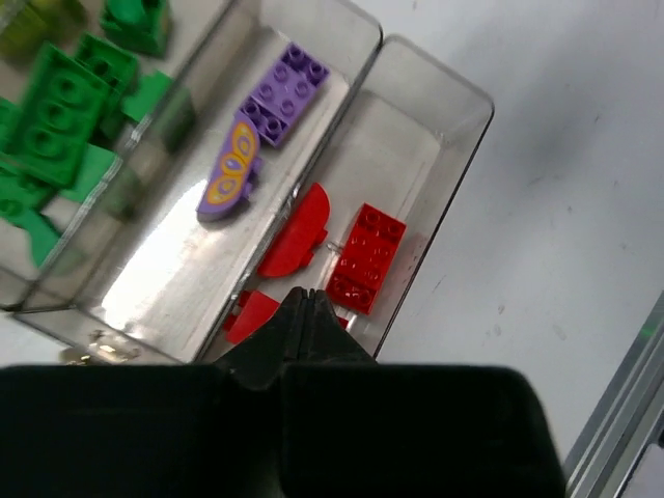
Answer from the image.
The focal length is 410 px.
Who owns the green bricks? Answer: I can't tell from the photo who owns them.
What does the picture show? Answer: Green, purple and red toy building bricks sit in clear containers on a pale surface, with a black gripper at the bottom edge.
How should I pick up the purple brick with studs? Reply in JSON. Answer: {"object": "purple studded brick", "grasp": "pinch two opposite sides", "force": "gentle", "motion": "lift straight up, clear of the container walls"}
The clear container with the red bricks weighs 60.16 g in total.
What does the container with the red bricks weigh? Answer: 60.16 g in total
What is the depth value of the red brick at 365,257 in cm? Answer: 25
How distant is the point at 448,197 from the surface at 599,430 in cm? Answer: 22
